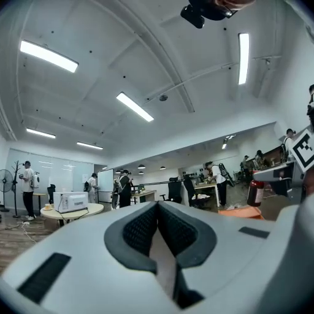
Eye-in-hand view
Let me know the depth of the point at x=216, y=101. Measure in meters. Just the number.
2.74
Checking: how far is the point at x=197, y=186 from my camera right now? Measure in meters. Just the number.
3.14
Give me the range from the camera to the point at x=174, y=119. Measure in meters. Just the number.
3.59
